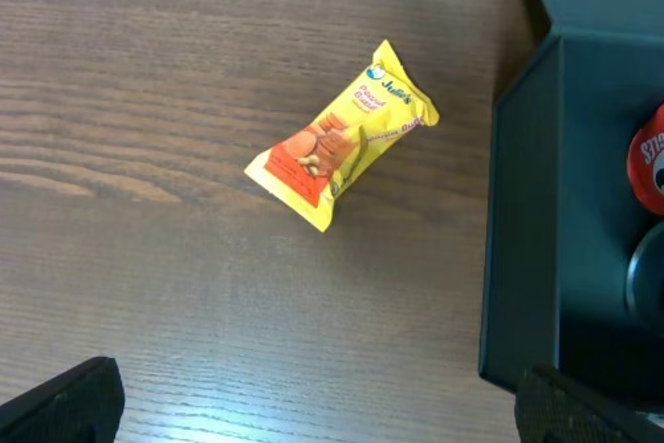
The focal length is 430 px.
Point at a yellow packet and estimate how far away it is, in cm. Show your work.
Location: (314, 163)
Opposite edges: (283, 200), (411, 83)
Span in the image = √((411 - 283)² + (200 - 83)²) = 173 px
Actual span ≈ 10.9 cm
Distance = focal length × actual span / span in the image = 430 × 10.9 / 173 = 27.1 cm
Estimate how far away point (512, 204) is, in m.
0.247
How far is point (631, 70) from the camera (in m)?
0.234
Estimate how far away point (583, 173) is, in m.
0.281
